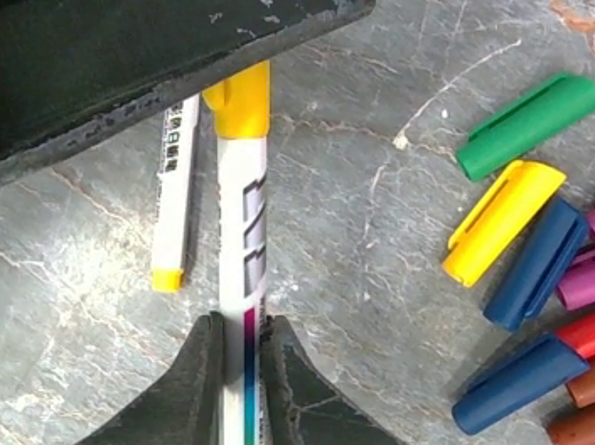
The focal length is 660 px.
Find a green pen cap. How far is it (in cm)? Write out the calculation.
Position in the image: (568, 96)
Edges: (460, 162), (594, 81)
Apparent size = sqrt((594 - 460)**2 + (162 - 81)**2) = 157 px
Real size ~ 4.1 cm
Distance = focal length * real size / apparent size = 660 * 4.1 / 157 = 17.2 cm
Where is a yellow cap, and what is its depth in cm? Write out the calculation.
Position in the image: (525, 186)
Edges: (449, 274), (543, 164)
Apparent size = sqrt((543 - 449)**2 + (274 - 164)**2) = 145 px
Real size ~ 4.0 cm
Distance = focal length * real size / apparent size = 660 * 4.0 / 145 = 18.2 cm
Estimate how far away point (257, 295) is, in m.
0.137
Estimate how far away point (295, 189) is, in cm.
20.8
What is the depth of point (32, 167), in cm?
9.2
